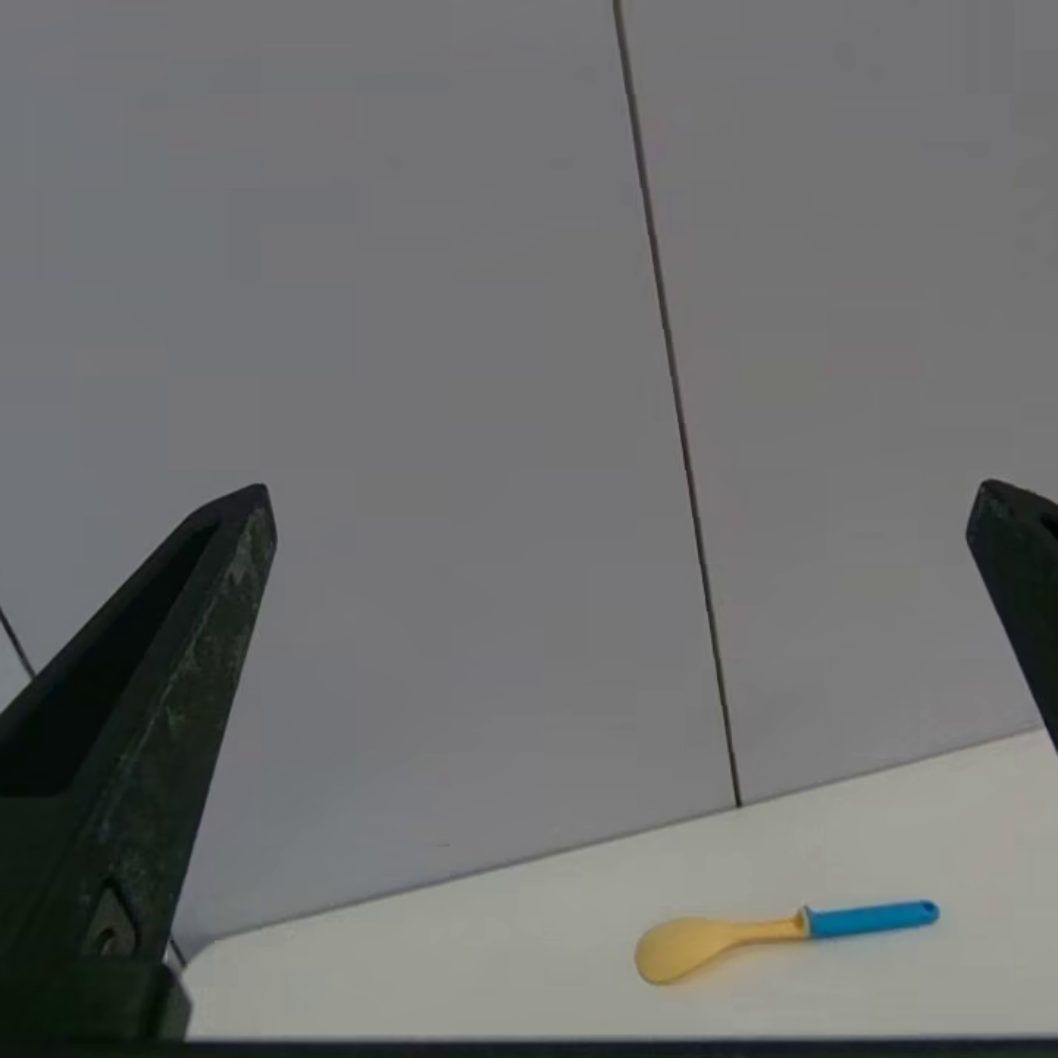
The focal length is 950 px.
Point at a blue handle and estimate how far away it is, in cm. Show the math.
Location: (892, 916)
Edges: (808, 923), (938, 915)
Size in the image = sqrt((938 - 808)^2 + (923 - 915)^2) = 130 px
Physical size: about 7.5 cm
Distance = focal length * physical size / size in the image = 950 * 7.5 / 130 = 54.8 cm
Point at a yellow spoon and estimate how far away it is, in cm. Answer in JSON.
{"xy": [684, 942], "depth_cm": 56.5}
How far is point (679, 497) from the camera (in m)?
0.557
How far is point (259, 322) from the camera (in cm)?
48.4
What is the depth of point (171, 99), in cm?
43.5
